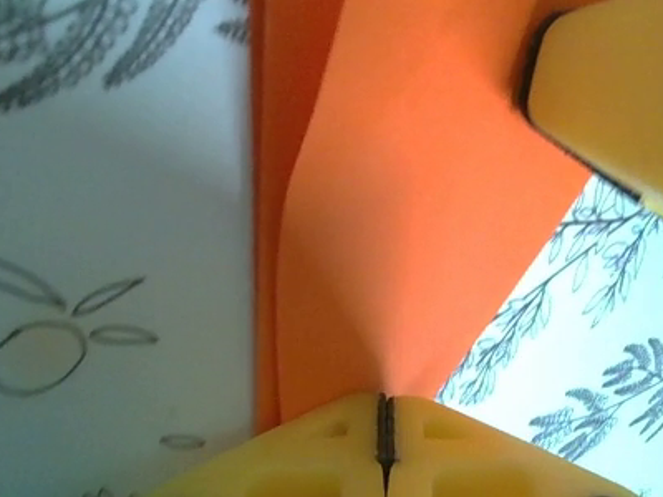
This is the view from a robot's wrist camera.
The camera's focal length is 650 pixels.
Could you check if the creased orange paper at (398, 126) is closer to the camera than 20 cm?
Yes
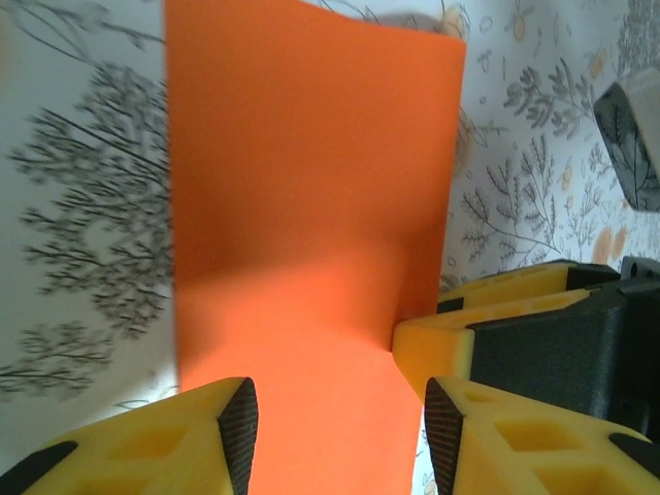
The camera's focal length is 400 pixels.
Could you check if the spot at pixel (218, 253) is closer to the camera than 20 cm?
Yes
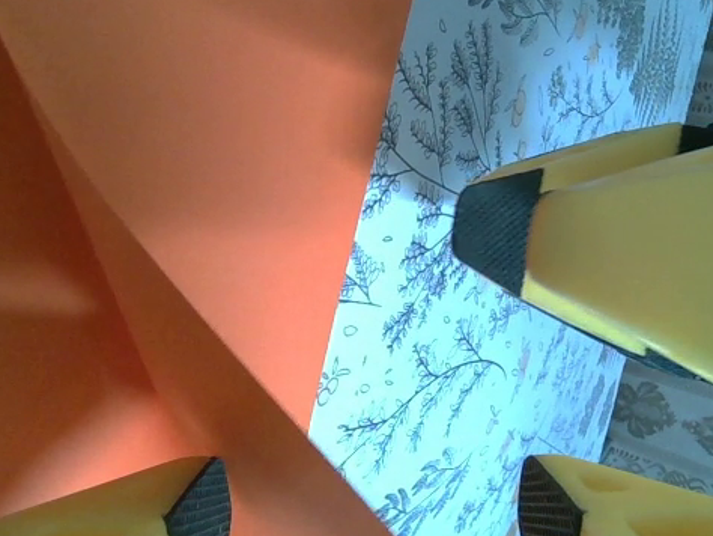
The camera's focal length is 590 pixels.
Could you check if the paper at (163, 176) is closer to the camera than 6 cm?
No
